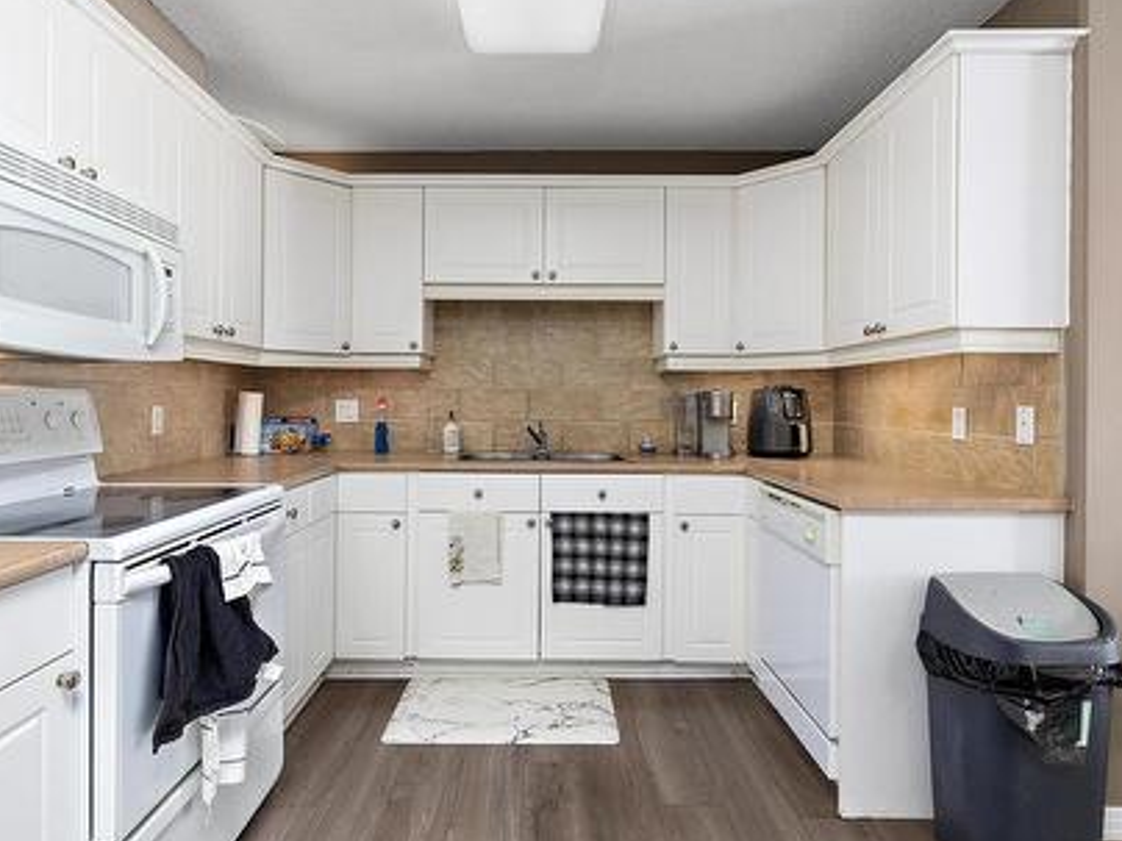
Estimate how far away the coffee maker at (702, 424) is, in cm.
359.1
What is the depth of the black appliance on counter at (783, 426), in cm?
345.5
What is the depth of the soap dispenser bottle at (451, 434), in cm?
368.6
